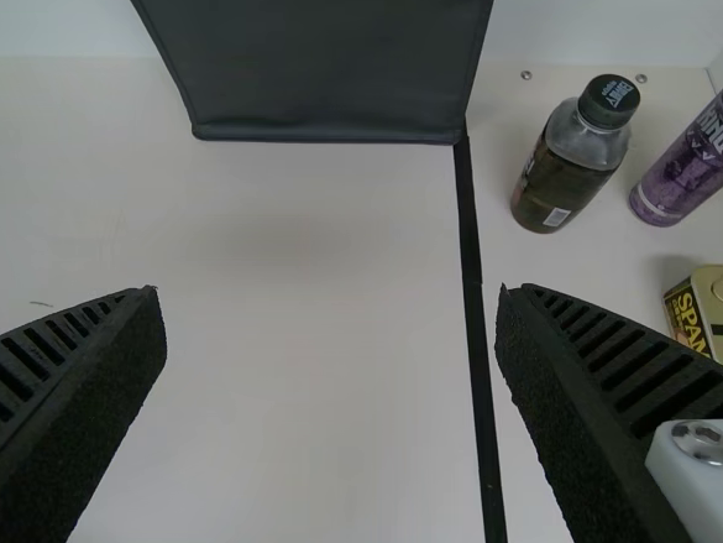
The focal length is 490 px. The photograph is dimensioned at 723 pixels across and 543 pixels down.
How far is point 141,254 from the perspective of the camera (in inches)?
19.02

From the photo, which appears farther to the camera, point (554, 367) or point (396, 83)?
point (396, 83)

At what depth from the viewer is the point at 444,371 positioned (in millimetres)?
436

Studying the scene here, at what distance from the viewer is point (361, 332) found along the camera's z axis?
1.480 ft

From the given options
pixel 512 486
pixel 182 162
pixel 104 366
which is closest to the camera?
pixel 104 366

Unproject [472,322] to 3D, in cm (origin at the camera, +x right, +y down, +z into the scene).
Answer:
(10.4, 4.7, 45.6)

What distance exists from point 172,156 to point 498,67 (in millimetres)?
402

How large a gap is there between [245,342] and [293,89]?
0.25 meters

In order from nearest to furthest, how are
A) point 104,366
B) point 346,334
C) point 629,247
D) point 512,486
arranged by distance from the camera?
point 104,366 → point 512,486 → point 346,334 → point 629,247

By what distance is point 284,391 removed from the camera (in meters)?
0.43

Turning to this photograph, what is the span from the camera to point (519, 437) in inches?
16.26

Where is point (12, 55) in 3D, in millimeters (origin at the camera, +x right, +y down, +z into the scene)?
(-429, -267, 593)

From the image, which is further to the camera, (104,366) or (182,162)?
(182,162)

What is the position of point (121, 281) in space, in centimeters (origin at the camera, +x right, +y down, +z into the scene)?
(-23.3, 1.0, 47.2)

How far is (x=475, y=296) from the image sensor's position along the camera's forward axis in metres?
0.47

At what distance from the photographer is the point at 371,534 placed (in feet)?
1.25

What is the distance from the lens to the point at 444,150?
53.8cm

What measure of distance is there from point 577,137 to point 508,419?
241mm

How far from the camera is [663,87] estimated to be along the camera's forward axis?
584 mm

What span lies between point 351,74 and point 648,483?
45.4 centimetres

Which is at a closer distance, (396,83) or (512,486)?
(512,486)

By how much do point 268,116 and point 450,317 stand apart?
0.924ft

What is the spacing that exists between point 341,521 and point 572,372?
35.8 cm
